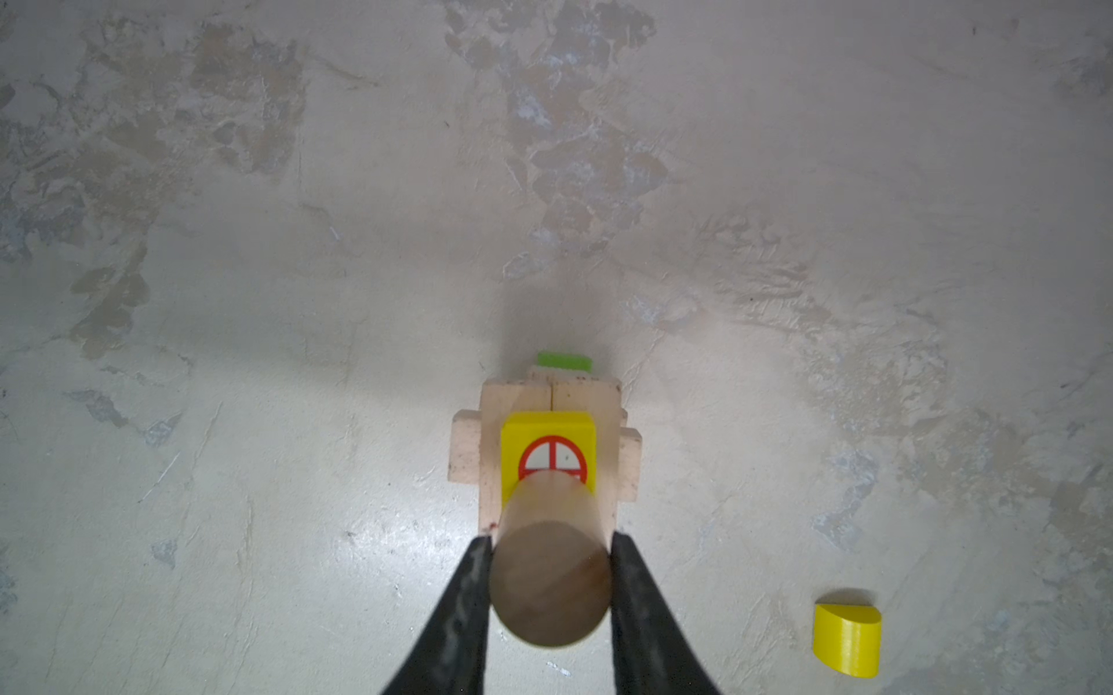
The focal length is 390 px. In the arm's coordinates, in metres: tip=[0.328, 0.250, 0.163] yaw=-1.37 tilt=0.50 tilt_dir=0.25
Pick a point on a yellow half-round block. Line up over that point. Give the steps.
Yellow half-round block: pixel (848, 626)
Going straight down, the gripper lands at: (545, 566)
Offset right in the image ≈ 0.172 m
Offset up in the image ≈ -0.099 m
Image right, in the arm's axes = (cos(yaw), sin(yaw)) = (cos(-1.37), sin(-1.37)) = (0.199, -0.980)
Image up, in the arm's axes = (-sin(yaw), cos(yaw)) = (0.980, 0.199)
Move = offset right · image right + offset up · image up = 0.172 · (0.199, -0.980) + (-0.099) · (0.980, 0.199) = (-0.063, -0.188) m
New position = tip + move = (0.328, 0.250) + (-0.063, -0.188) = (0.265, 0.062) m
Distance to move = √((-0.063)² + (-0.188)²) = 0.198 m
Lined up before the move (within 0.02 m)? 0.198 ≥ 0.02, so no
